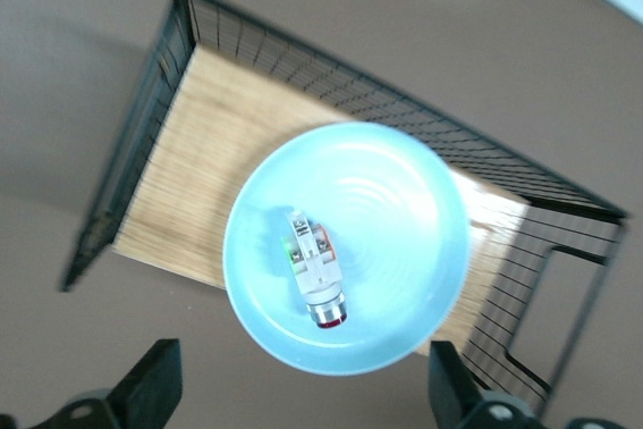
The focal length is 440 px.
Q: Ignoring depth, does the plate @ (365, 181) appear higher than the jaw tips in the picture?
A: yes
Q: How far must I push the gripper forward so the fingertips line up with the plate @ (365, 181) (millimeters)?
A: 163
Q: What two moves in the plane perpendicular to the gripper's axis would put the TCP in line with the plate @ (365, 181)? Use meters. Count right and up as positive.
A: +0.034, +0.062
